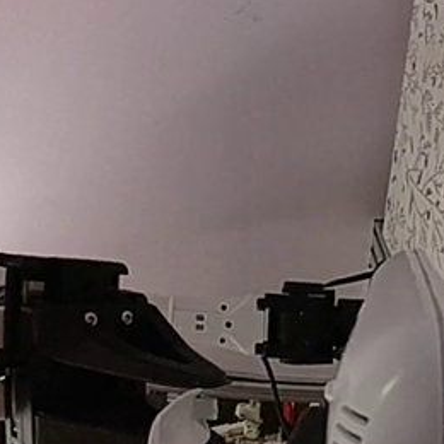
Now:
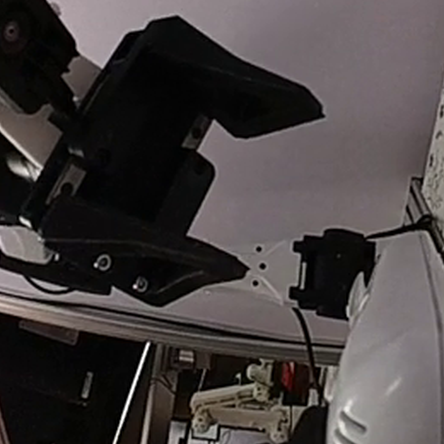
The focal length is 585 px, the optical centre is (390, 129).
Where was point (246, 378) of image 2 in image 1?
[236, 417]
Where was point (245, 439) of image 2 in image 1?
out of view
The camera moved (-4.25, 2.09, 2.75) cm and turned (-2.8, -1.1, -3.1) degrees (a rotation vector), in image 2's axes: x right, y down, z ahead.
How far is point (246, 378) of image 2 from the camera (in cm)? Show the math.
Same point in image 1: (236, 417)
Lens distortion: too large to triangulate
Depth by eye ≈ 131.3 cm
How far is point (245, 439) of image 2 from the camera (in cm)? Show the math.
Same point in image 1: out of view, so can't triangulate
Depth by eye ≈ 367.8 cm
